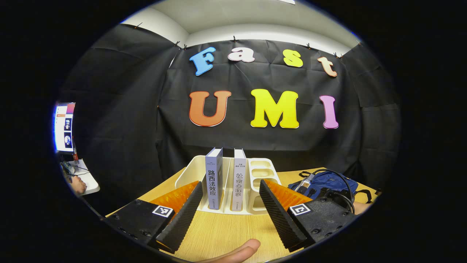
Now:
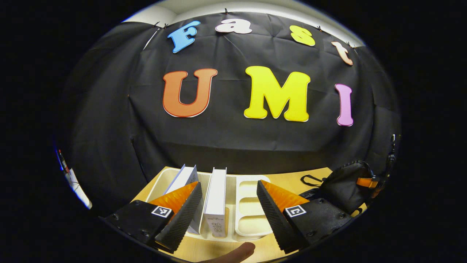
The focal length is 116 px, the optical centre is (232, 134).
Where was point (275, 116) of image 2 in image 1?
[273, 125]
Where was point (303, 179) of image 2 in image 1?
[300, 174]
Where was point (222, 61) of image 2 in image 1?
[234, 85]
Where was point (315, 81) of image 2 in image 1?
[302, 96]
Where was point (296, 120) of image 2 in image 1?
[289, 127]
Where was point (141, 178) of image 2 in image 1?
[159, 178]
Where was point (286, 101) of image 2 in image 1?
[281, 113]
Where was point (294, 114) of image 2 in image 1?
[287, 123]
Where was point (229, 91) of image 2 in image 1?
[239, 107]
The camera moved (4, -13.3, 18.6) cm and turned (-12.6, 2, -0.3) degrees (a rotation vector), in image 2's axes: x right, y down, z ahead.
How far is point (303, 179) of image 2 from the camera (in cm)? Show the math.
In image 1: (300, 174)
Lens distortion: too large to triangulate
Depth ≈ 53.8 cm
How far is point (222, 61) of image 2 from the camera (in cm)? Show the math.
In image 1: (234, 85)
Lens distortion: too large to triangulate
Depth ≈ 48.1 cm
